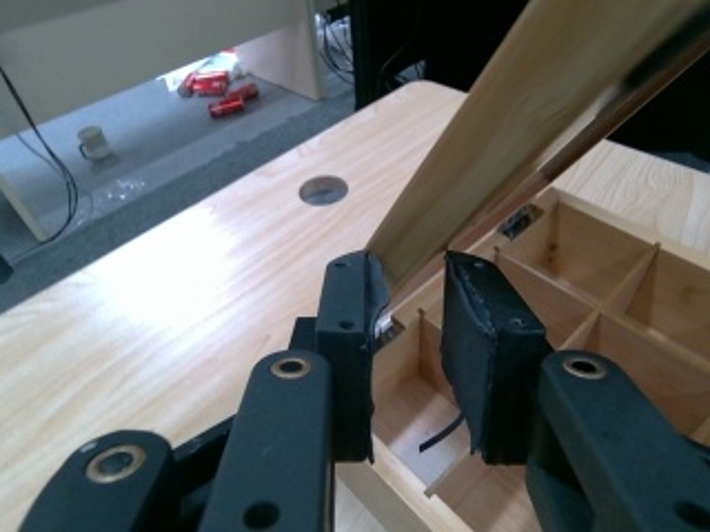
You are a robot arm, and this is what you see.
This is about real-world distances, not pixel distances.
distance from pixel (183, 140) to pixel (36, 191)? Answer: Roughly 0.54m.
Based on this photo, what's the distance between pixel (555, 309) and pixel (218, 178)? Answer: Roughly 1.57m.
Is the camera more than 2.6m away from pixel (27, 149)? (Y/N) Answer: N.
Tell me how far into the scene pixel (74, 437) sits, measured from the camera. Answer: Roughly 0.31m.
